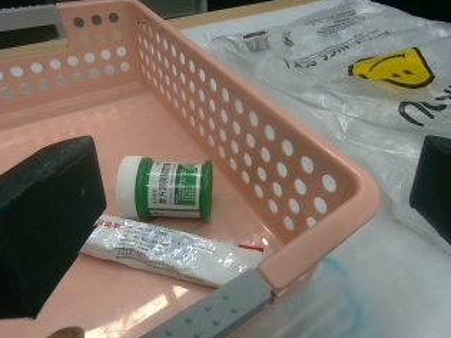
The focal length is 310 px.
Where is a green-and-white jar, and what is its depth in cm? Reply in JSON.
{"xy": [166, 188], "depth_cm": 18.2}
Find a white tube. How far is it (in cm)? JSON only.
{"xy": [168, 249], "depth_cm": 17.7}
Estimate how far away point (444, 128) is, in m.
0.303
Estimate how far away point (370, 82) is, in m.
0.342
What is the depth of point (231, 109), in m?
0.197
